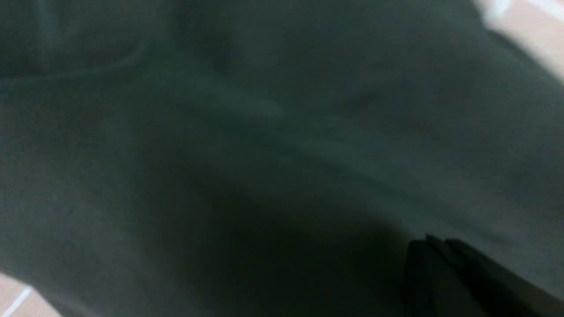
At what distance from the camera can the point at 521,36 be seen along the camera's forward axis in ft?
0.560

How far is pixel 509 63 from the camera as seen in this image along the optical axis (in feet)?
0.550

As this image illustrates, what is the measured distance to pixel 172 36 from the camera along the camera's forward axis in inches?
7.27

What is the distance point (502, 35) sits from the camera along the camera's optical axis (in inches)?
6.73

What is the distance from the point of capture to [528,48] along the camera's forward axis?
0.170 metres

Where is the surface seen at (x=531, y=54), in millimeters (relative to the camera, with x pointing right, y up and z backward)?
(101, 47, -169)

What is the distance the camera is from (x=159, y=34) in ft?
0.608

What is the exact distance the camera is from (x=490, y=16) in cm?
17.2

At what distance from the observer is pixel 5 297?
17.5 centimetres

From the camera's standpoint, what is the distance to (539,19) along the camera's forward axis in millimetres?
171
